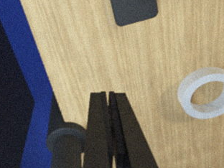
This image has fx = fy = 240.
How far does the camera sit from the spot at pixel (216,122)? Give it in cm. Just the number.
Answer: 55.8
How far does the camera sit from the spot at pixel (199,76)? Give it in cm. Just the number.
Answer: 45.7
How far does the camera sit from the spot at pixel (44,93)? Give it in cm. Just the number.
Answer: 133.4
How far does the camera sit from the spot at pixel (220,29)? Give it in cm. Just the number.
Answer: 42.7
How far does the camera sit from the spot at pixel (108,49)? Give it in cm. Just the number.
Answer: 42.0
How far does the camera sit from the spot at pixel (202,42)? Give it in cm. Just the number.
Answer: 43.6
